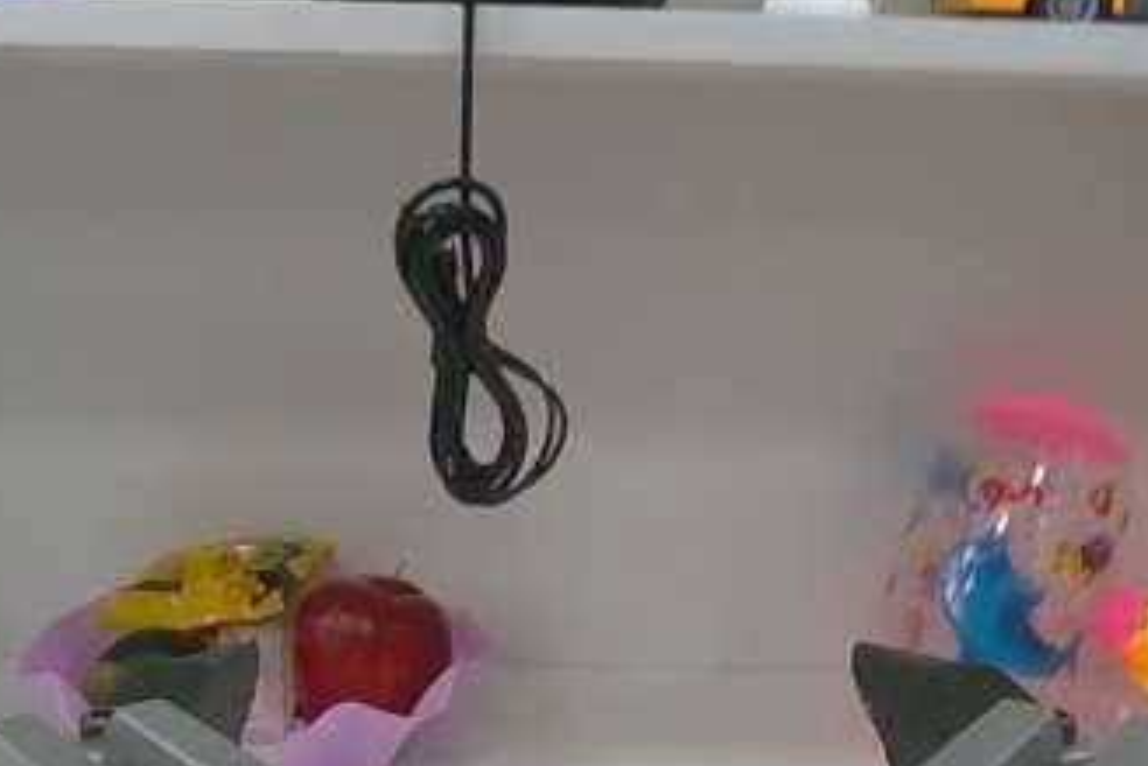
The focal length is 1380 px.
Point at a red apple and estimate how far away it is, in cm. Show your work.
Pixel: (372, 638)
Opposite edges: (290, 651), (448, 640)
Apparent size = sqrt((448 - 290)^2 + (651 - 640)^2) = 158 px
Real size: about 7.4 cm
Depth = focal length * real size / apparent size = 1380 * 7.4 / 158 = 64.6 cm
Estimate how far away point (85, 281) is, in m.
0.739
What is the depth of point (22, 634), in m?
0.772
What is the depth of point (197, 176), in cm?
73.0
